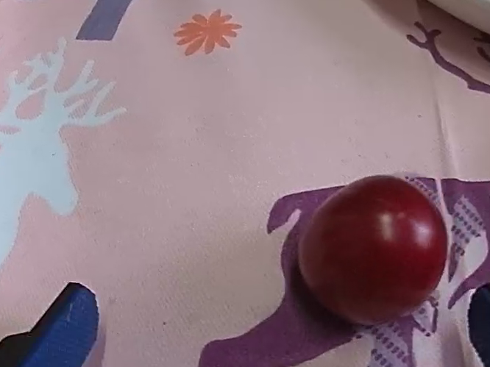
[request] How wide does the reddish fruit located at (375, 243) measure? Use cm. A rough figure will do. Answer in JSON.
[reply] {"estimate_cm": 4}
